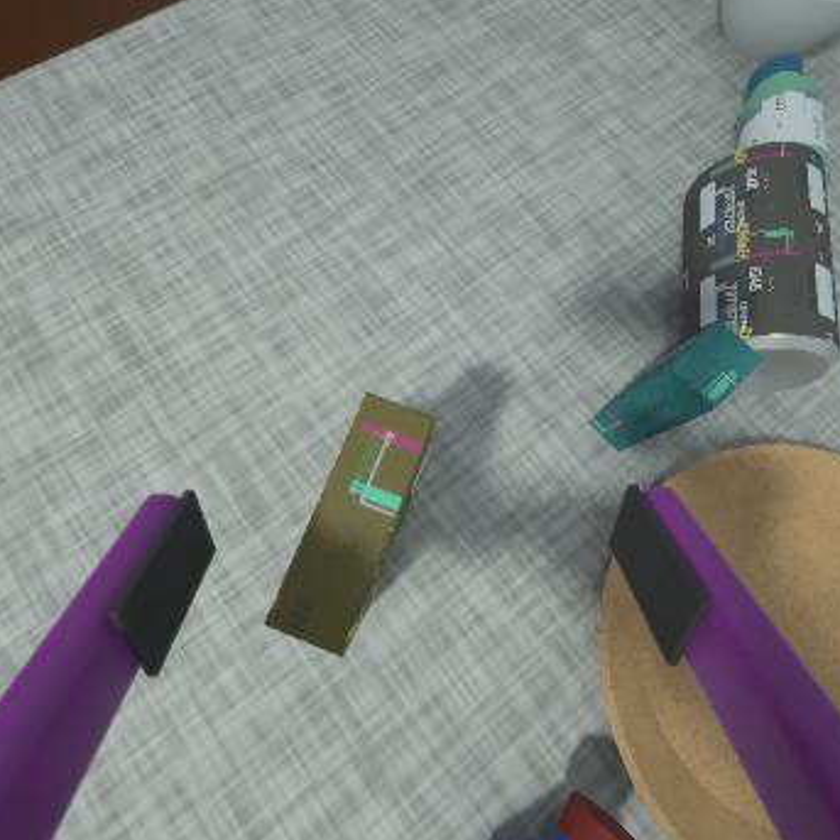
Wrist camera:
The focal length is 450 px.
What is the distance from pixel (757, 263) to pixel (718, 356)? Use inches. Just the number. 3
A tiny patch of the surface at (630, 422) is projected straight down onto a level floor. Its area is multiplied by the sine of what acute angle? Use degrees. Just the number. 0
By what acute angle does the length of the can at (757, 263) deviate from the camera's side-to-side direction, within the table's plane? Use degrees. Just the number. 81
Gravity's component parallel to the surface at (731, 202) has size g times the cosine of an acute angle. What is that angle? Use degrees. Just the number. 38
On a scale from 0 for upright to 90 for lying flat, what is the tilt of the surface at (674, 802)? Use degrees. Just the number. 54
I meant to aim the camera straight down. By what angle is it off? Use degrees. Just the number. 16
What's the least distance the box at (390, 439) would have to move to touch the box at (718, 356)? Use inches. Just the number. 4
